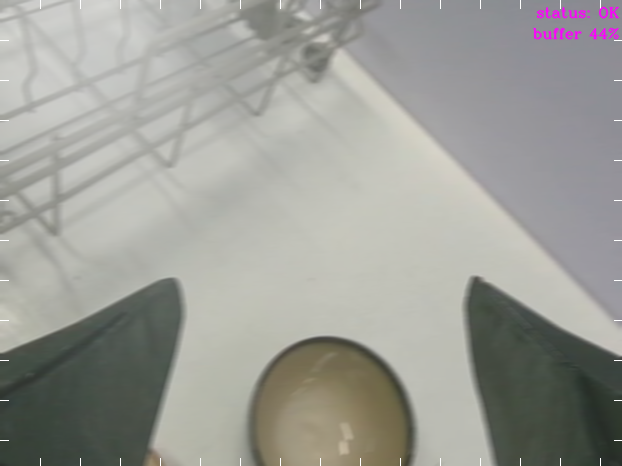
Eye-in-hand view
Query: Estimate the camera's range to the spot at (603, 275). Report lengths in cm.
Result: 61.3
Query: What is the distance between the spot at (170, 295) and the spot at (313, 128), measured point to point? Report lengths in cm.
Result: 47.8
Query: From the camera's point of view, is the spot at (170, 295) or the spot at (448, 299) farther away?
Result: spot at (448, 299)
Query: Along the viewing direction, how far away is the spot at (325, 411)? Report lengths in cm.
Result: 44.8
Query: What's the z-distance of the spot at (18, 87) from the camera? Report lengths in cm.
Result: 48.6
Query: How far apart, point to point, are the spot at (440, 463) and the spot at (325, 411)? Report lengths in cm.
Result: 11.4
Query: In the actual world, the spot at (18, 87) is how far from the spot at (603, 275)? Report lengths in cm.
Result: 62.4
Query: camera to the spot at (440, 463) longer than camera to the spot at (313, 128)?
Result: No.
